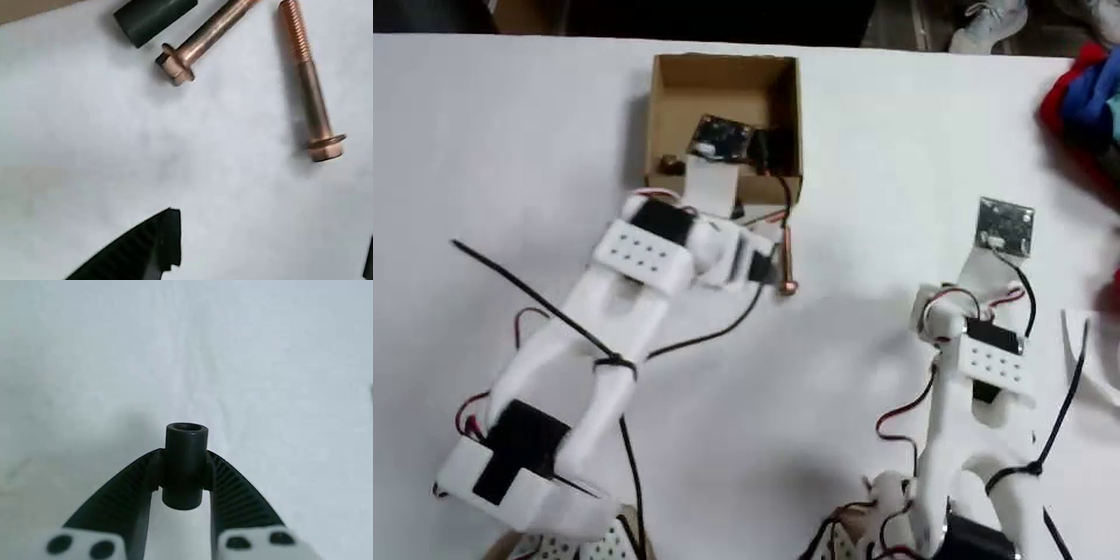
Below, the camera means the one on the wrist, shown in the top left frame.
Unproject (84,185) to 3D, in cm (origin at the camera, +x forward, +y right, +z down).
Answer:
(19.3, -5.0, 2.3)

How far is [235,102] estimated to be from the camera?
0.641 ft

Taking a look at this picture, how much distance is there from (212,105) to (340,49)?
7.0 centimetres

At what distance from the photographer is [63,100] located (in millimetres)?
193

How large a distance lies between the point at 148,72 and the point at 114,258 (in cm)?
11.0

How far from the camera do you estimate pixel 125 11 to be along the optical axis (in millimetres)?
174

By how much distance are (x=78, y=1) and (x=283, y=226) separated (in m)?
0.148

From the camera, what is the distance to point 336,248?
0.634 feet

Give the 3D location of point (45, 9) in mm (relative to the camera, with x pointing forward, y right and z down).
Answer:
(187, -65, -60)

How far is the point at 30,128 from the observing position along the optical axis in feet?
0.633

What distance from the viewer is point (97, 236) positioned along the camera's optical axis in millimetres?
193

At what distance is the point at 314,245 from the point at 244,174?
51mm

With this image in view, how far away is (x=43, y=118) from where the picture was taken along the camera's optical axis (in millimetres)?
193

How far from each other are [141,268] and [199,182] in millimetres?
94

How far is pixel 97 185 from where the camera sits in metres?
0.193

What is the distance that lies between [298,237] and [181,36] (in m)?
0.117

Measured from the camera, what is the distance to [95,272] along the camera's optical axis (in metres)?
0.099

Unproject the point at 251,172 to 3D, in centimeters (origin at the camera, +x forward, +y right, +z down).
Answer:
(19.4, 3.3, 1.6)
